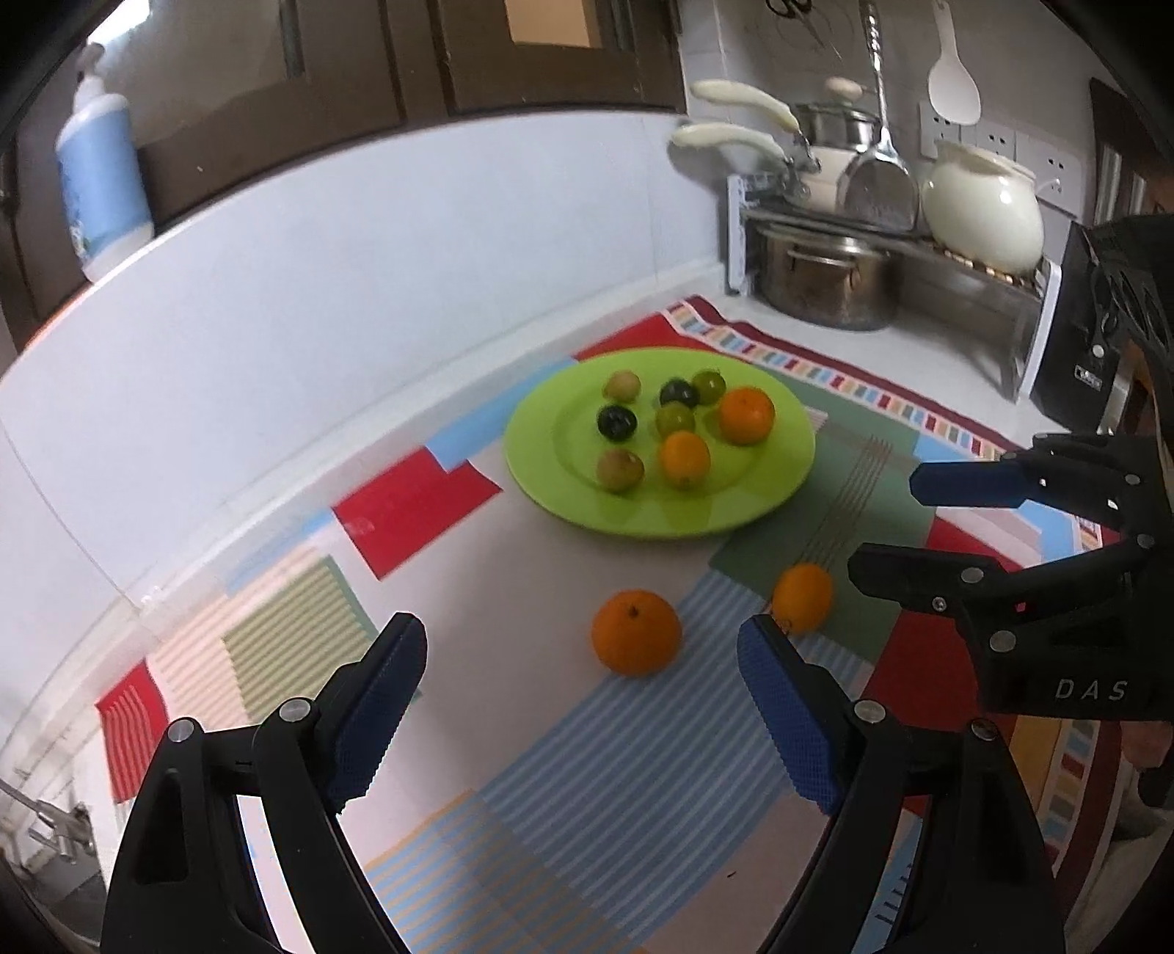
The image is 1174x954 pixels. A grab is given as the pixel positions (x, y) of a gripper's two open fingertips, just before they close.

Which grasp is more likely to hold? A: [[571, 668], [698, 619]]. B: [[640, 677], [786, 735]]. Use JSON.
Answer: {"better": "A", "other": "finger_hits_object"}

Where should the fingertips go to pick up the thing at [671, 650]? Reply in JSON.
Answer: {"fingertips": [[572, 649], [704, 641]]}

